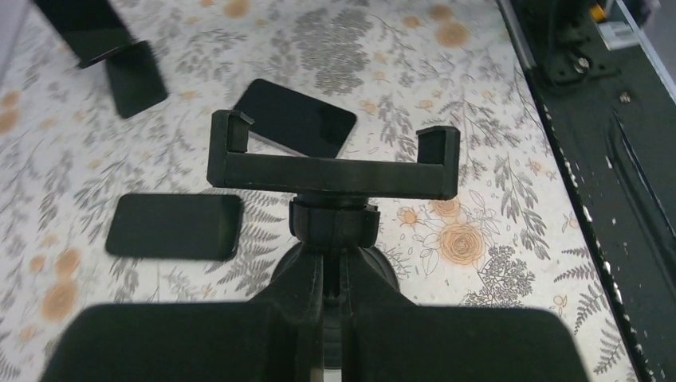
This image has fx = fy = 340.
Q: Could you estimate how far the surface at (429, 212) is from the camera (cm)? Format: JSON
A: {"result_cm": 33.6}
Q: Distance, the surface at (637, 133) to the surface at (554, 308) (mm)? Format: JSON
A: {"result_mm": 196}
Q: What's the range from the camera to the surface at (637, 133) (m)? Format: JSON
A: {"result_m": 0.332}
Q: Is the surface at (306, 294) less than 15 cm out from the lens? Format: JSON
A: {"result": true}
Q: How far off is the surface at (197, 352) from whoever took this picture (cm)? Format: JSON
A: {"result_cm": 3.1}
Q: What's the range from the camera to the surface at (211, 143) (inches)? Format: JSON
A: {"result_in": 4.4}
